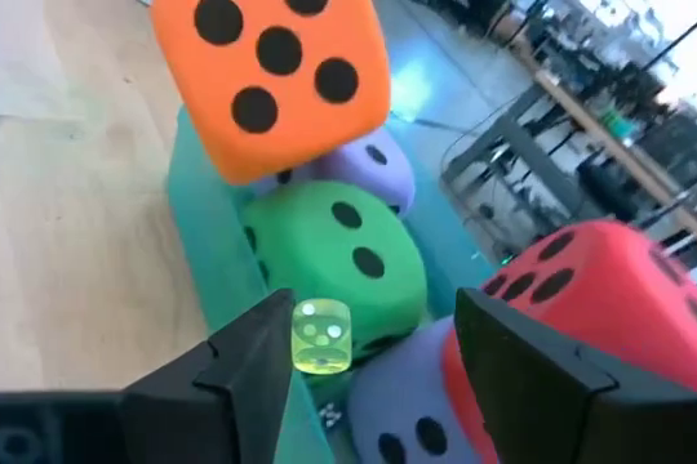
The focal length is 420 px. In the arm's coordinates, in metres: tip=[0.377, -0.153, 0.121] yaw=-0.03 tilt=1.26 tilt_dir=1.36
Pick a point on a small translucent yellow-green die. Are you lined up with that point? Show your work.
Small translucent yellow-green die: pixel (322, 338)
Going straight down, the gripper lands at: (214, 459)
Error right in the picture ≈ -0.010 m (as if seen from straight overhead; perspective puts the point's pixel right of the landing spot)
Error up in the picture ≈ -0.008 m (as if seen from straight overhead; perspective puts the point's pixel above the landing spot)
Picture right, in the arm's axes = (cos(yaw), sin(yaw)) = (cos(-0.03), sin(-0.03)) = (1.000, -0.030)
Picture up, in the arm's axes = (-sin(yaw), cos(yaw)) = (0.030, 1.000)
Move = error right × picture right + error up × picture up = -0.010 × (1.000, -0.030) + (-0.008) × (0.030, 1.000) = (-0.010, -0.008) m
Target = tip + move = (0.377, -0.153) + (-0.010, -0.008) = (0.367, -0.161) m
Length of the move = √((-0.010)² + (-0.008)²) = 0.013 m
Lined up (within 0.02 m)? 0.013 < 0.02, so yes
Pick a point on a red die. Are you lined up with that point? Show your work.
Red die: pixel (590, 324)
Going straight down, the gripper lands at: (214, 459)
Error right in the picture ≈ 0.064 m
Error up in the picture ≈ 0.004 m
Picture right, in the arm's axes = (cos(yaw), sin(yaw)) = (cos(-0.03), sin(-0.03)) = (1.000, -0.030)
Picture up, in the arm's axes = (-sin(yaw), cos(yaw)) = (0.030, 1.000)
Move = error right × picture right + error up × picture up = 0.064 × (1.000, -0.030) + 0.004 × (0.030, 1.000) = (0.064, 0.002) m
Target = tip + move = (0.377, -0.153) + (0.064, 0.002) = (0.441, -0.151) m
Length of the move = √(0.064² + 0.002²) = 0.064 m
Lined up (within 0.02 m)? 0.064 ≥ 0.02, so no
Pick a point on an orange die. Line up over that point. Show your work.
Orange die: pixel (282, 70)
Going straight down, the gripper lands at: (214, 459)
Error right in the picture ≈ -0.040 m (as if seen from straight overhead; perspective puts the point's pixel right of the landing spot)
Error up in the picture ≈ 0.079 m
Picture right, in the arm's axes = (cos(yaw), sin(yaw)) = (cos(-0.03), sin(-0.03)) = (1.000, -0.030)
Picture up, in the arm's axes = (-sin(yaw), cos(yaw)) = (0.030, 1.000)
Move = error right × picture right + error up × picture up = -0.040 × (1.000, -0.030) + 0.079 × (0.030, 1.000) = (-0.038, 0.080) m
Target = tip + move = (0.377, -0.153) + (-0.038, 0.080) = (0.339, -0.073) m
Length of the move = √((-0.038)² + 0.080²) = 0.089 m
Lined up already (within 0.02 m)? 0.089 ≥ 0.02, so no
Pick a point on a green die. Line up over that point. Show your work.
Green die: pixel (345, 263)
Going straight down, the gripper lands at: (214, 459)
Error right in the picture ≈ 0.015 m
Error up in the picture ≈ 0.054 m
Picture right, in the arm's axes = (cos(yaw), sin(yaw)) = (cos(-0.03), sin(-0.03)) = (1.000, -0.030)
Picture up, in the arm's axes = (-sin(yaw), cos(yaw)) = (0.030, 1.000)
Move = error right × picture right + error up × picture up = 0.015 × (1.000, -0.030) + 0.054 × (0.030, 1.000) = (0.017, 0.054) m
Target = tip + move = (0.377, -0.153) + (0.017, 0.054) = (0.394, -0.099) m
Length of the move = √(0.017² + 0.054²) = 0.057 m
Lined up already (within 0.02 m)? 0.057 ≥ 0.02, so no
